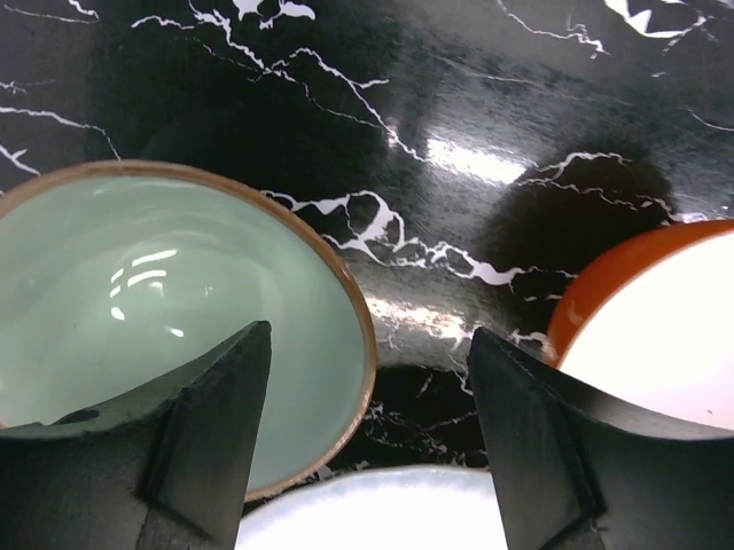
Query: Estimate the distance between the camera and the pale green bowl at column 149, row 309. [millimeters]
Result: From the viewpoint of this photo, the pale green bowl at column 149, row 309 is 166 millimeters away.
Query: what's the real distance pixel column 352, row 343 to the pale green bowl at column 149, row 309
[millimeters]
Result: A straight line from pixel column 352, row 343 to the pale green bowl at column 149, row 309 would be 81 millimeters long.
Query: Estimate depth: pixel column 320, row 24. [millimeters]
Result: Looking through the camera, pixel column 320, row 24 is about 149 millimeters away.
